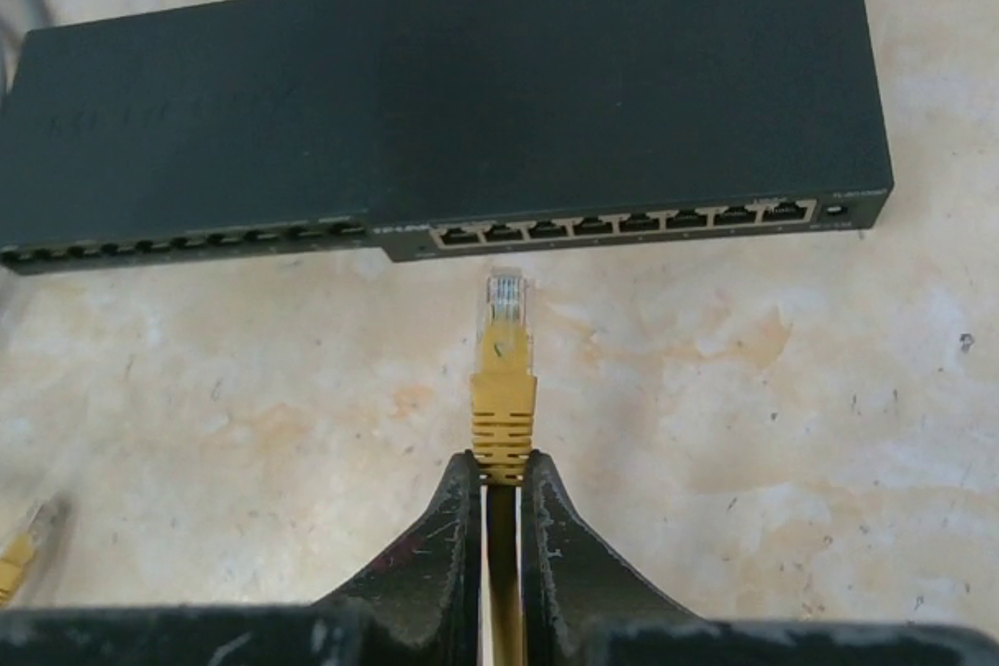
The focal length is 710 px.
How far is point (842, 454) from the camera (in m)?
0.203
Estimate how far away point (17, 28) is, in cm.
32.9
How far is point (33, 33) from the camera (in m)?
0.288
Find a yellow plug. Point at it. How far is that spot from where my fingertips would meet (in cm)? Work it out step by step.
Where the fingertips would meet: at (508, 468), depth: about 14.9 cm
Yellow plug: at (505, 382), depth: about 14.1 cm
Ahead = object depth - fingertip depth = 14.1 - 14.9 = -0.8 cm
Right of the fingertips: about -0.1 cm
Down from the fingertips: about -1.8 cm
Distance = sqrt(ahead^2 + right^2 + down^2) = sqrt((-0.8)^2 + (-0.1)^2 + (-1.8)^2) = 2.0 cm
